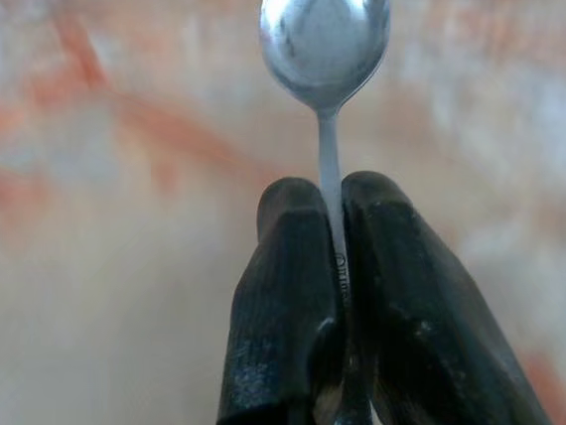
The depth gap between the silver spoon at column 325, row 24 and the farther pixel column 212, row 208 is 1.8 inches.
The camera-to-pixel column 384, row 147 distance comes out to 6.6 inches.
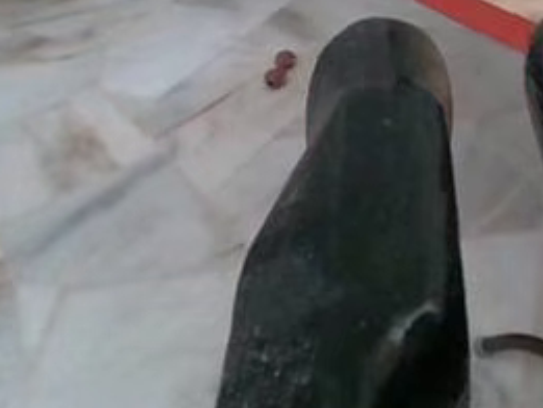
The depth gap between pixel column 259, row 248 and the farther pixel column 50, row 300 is 50.6 inches.
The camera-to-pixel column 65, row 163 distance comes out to 64.9 inches.
